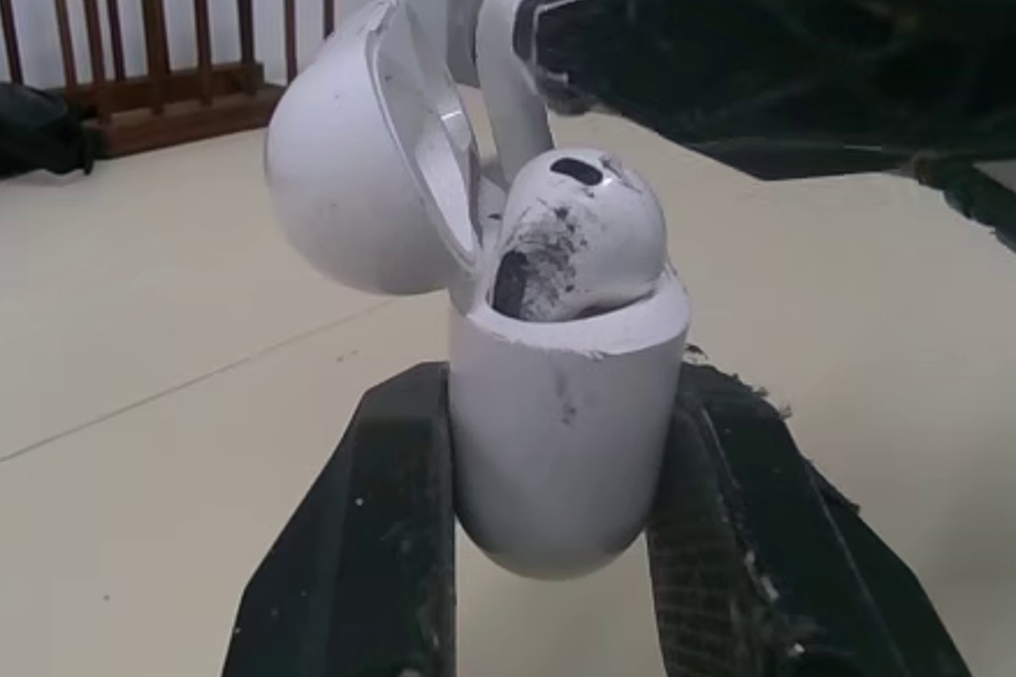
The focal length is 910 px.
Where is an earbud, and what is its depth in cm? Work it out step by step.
Position in the image: (583, 237)
Endpoints: (578, 149), (578, 318)
Size in pixels = 318 - 149 = 169 px
Real size ≈ 1.4 cm
Distance = focal length * real size / size in pixels = 910 * 1.4 / 169 = 7.5 cm
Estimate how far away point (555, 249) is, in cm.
7.1
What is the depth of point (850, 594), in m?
0.062
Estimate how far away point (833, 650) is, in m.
0.058
